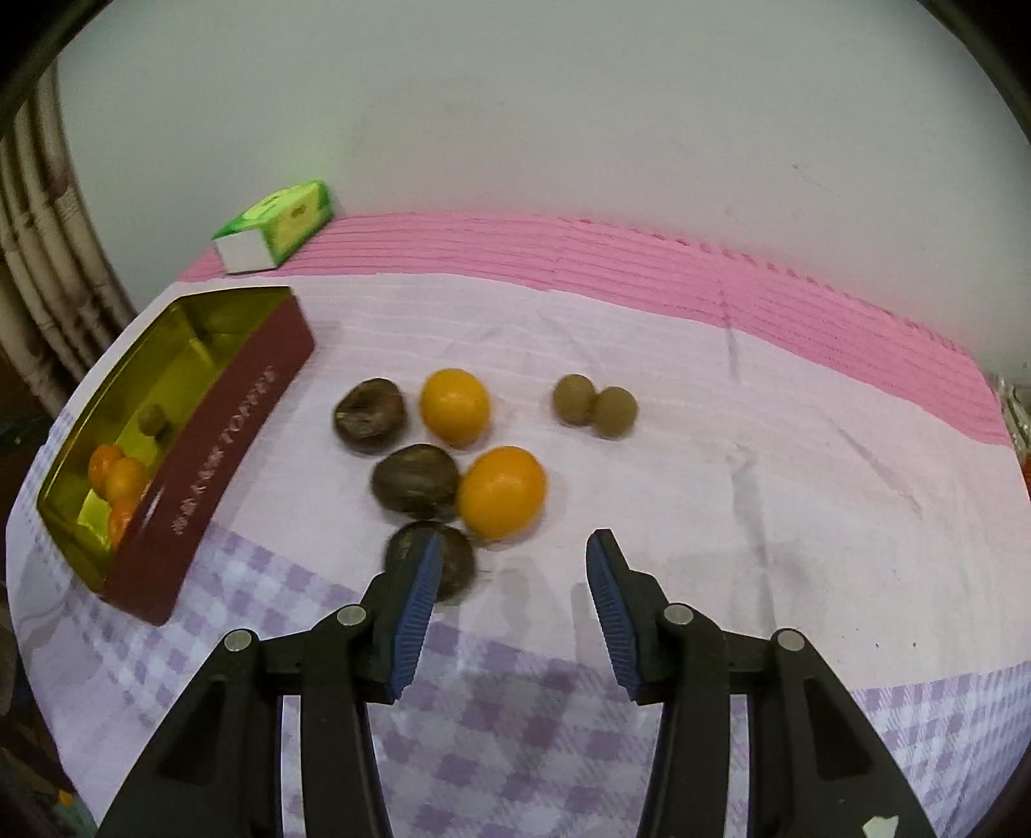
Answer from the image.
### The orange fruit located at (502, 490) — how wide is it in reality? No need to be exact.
~4 cm

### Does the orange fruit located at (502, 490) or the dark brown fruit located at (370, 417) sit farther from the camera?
the dark brown fruit

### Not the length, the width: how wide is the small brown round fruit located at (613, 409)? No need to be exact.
~2 cm

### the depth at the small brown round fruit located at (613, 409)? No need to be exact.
~20 cm

